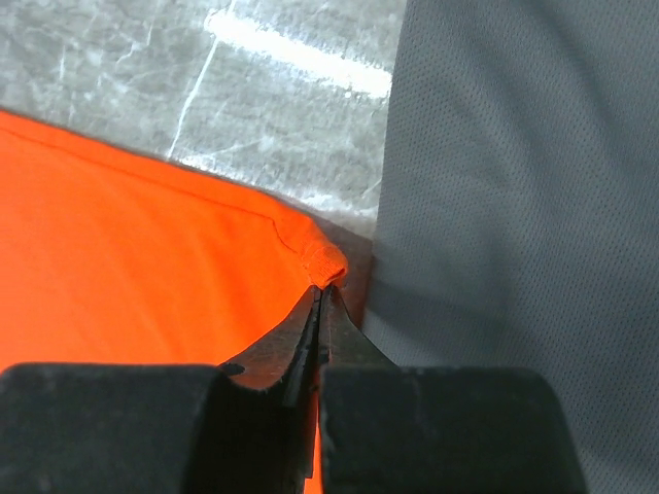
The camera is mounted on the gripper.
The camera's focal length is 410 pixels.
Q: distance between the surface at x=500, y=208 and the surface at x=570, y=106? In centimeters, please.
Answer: 3.4 centimeters.
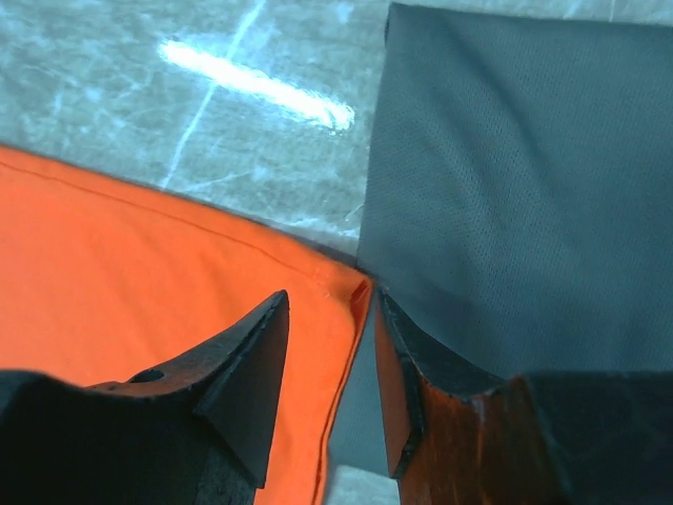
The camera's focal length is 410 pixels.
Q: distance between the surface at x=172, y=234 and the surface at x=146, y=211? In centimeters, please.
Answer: 1.9 centimeters.
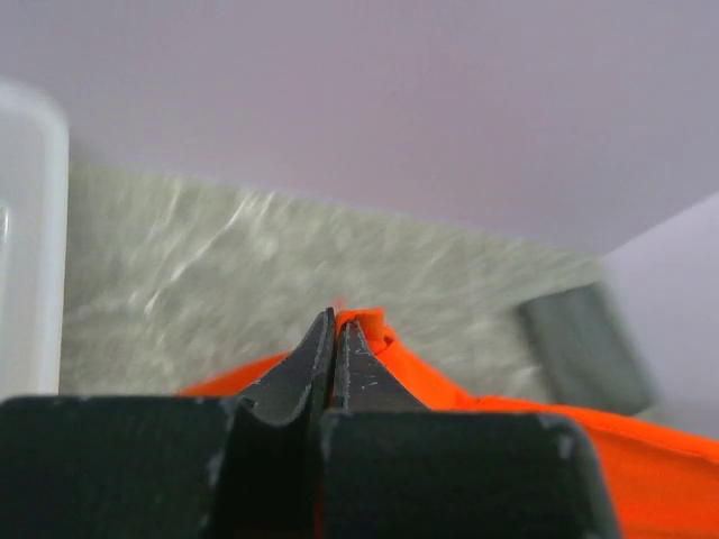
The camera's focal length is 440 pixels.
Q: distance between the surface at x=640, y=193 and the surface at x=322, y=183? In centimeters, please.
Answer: 49.9 centimeters.
